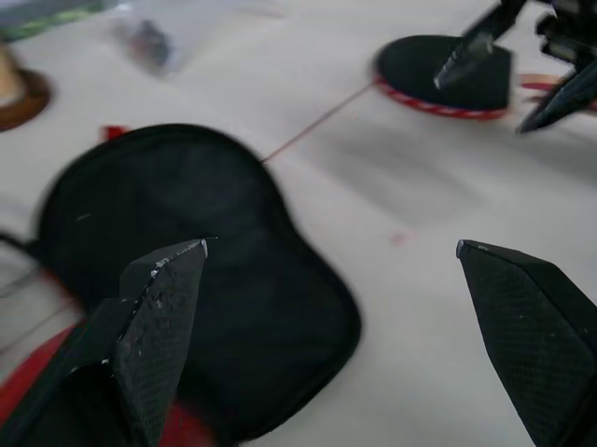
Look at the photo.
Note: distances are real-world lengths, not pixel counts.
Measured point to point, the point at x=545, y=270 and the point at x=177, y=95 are 377 mm apart.
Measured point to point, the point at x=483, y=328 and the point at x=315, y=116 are 293 mm apart.
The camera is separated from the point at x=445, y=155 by 313 mm.
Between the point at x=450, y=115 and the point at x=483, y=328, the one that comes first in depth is the point at x=483, y=328.
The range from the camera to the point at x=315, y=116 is 349 mm.
